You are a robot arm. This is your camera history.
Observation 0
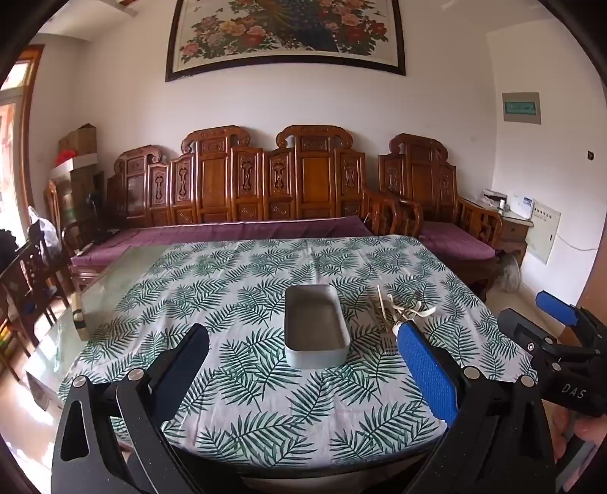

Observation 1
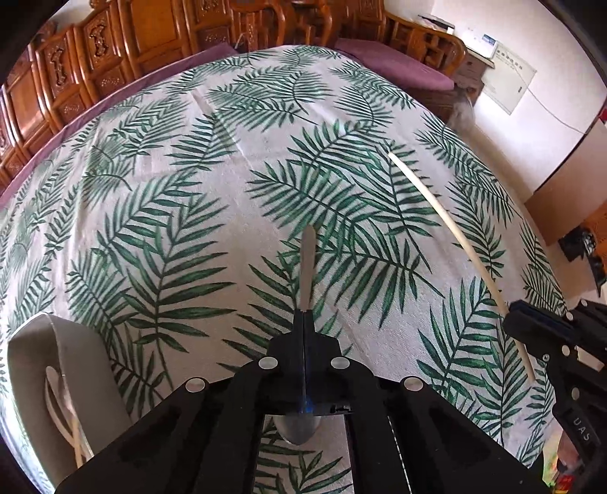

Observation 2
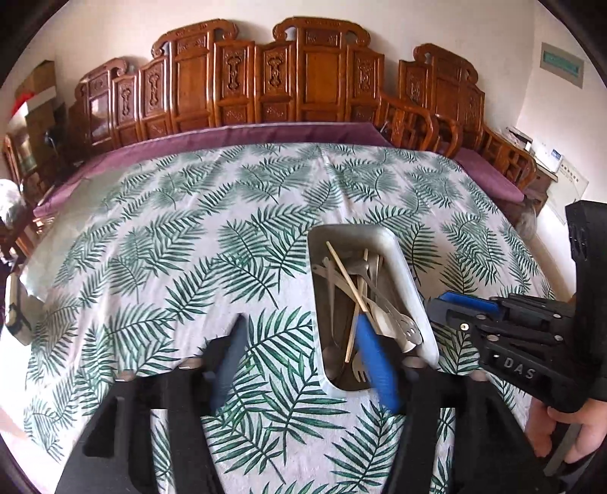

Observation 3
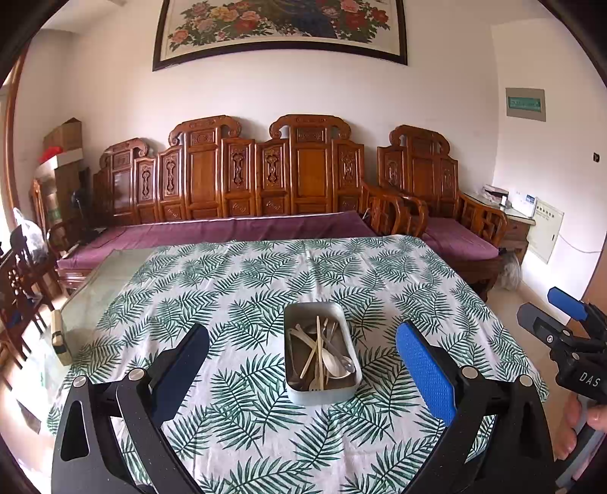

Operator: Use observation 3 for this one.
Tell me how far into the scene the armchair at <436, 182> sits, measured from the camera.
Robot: around 145.8 cm
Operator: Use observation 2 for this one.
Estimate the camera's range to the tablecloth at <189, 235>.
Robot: around 36.0 cm
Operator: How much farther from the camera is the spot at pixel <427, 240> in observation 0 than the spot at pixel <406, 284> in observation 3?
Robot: 53.2 cm
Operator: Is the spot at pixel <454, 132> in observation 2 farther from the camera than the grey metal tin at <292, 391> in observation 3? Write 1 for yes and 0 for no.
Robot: 1
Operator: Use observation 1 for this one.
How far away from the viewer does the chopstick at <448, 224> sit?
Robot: around 18.3 cm
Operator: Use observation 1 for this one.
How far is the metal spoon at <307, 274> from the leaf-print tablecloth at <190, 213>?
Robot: around 10.6 cm
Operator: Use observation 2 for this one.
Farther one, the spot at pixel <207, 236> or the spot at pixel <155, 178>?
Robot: the spot at pixel <155, 178>
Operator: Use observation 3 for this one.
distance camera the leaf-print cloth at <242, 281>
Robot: around 64.2 cm
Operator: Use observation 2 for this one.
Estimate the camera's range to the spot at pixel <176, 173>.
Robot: around 50.1 cm
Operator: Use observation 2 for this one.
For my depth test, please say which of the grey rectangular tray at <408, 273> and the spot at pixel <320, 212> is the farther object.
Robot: the spot at pixel <320, 212>
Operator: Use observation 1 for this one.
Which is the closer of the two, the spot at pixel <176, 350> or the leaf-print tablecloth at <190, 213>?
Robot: the spot at pixel <176, 350>
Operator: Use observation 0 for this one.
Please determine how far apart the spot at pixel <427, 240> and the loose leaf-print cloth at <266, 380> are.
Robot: around 113.3 cm
